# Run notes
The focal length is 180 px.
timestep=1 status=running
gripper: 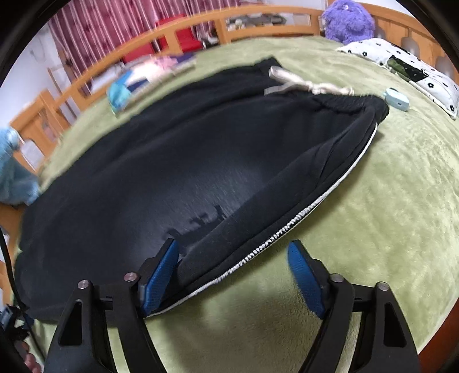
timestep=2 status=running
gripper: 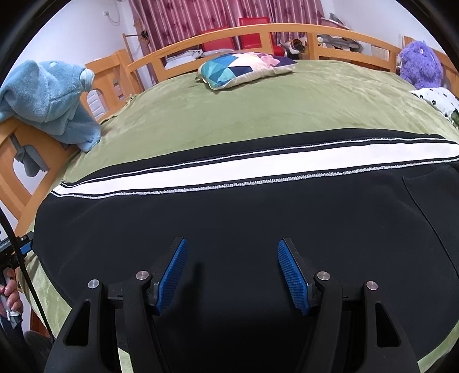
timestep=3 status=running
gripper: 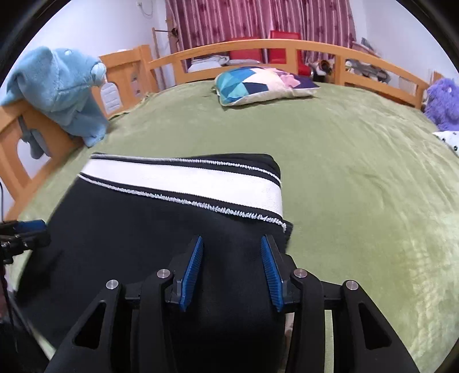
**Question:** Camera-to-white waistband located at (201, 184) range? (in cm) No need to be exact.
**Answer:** approximately 15 centimeters

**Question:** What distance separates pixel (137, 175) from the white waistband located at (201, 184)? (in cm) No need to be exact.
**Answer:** approximately 8 centimeters

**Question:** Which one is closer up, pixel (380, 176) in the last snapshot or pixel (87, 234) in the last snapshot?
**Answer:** pixel (87, 234) in the last snapshot

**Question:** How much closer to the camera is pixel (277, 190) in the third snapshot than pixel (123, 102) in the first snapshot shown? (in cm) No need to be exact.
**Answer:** 27 centimeters

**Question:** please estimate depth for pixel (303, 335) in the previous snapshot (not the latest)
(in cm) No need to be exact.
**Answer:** approximately 9 centimeters

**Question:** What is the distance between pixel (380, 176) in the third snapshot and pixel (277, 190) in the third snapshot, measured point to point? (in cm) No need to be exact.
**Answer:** approximately 22 centimeters

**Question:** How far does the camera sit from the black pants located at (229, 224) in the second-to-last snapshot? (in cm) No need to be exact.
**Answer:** approximately 16 centimeters

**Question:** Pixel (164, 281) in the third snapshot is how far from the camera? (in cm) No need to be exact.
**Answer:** approximately 7 centimeters

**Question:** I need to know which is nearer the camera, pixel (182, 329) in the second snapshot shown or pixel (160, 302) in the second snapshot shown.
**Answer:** pixel (160, 302) in the second snapshot shown

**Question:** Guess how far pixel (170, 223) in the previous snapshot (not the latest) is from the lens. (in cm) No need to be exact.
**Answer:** approximately 18 centimeters

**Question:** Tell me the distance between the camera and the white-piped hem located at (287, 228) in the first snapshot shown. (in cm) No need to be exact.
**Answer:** approximately 10 centimeters

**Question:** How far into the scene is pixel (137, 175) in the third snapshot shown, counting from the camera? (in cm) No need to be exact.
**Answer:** approximately 17 centimeters

